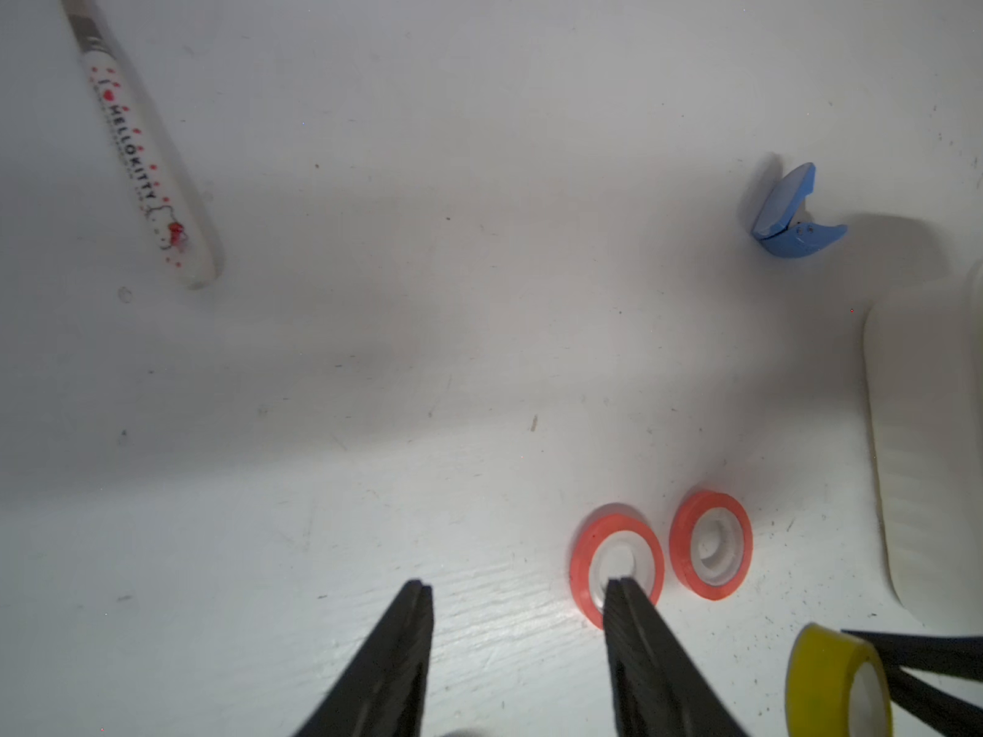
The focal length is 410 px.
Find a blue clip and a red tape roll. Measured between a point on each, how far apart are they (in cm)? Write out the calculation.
Blue clip: at (789, 239), depth ≈ 26.0 cm
Red tape roll: at (711, 572), depth ≈ 23.2 cm
Offset across the image ≈ 19.3 cm
Depth offset = 26.0 - 23.2 = 2.8 cm
Straight-line distance = √(offset across the image² + depth offset²) = √(19.3² + 2.8²) = 19.5 cm
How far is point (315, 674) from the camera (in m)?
0.162
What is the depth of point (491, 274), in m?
0.204
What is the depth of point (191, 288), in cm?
15.2
